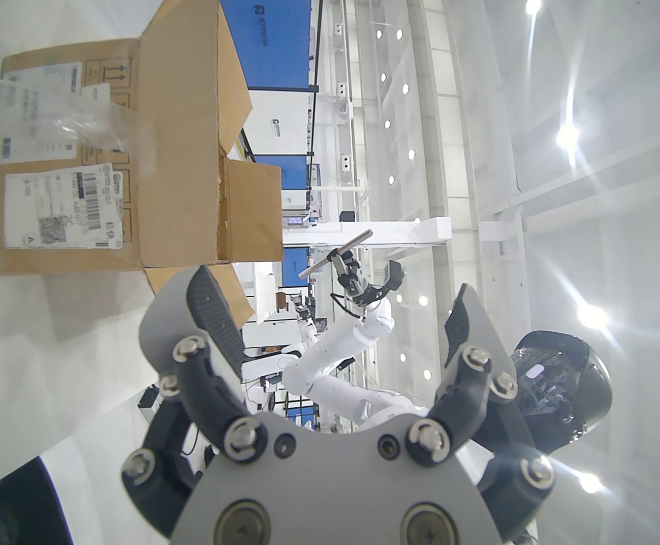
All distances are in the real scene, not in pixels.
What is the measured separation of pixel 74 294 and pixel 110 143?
0.258 m

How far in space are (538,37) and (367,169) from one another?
13.608 feet

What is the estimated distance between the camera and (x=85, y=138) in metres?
0.197

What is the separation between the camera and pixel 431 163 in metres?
5.108

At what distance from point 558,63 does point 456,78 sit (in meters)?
2.060

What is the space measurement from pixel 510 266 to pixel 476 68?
3.686 m

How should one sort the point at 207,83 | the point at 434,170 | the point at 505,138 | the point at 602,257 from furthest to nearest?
the point at 434,170
the point at 505,138
the point at 602,257
the point at 207,83

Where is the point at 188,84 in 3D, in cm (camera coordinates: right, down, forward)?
(-11.9, -15.0, 18.6)

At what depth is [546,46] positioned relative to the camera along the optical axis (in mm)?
3054

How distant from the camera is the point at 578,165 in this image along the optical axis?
3.064 m

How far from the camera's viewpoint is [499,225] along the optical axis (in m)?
4.440

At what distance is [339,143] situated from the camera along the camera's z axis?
6.504m

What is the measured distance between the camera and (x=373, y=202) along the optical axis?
6.722m

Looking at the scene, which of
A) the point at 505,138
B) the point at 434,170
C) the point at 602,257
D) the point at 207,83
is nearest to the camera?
the point at 207,83

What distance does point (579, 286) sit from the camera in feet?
10.866

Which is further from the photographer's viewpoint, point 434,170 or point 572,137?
point 434,170

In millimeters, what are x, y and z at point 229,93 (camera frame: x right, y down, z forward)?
(-179, -296, 392)

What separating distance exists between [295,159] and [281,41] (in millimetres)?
1894

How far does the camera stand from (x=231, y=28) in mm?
1998

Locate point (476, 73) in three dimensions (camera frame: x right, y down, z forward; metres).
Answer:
(2.551, -3.663, 4.282)

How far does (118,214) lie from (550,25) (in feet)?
17.670

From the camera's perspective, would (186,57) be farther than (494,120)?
No
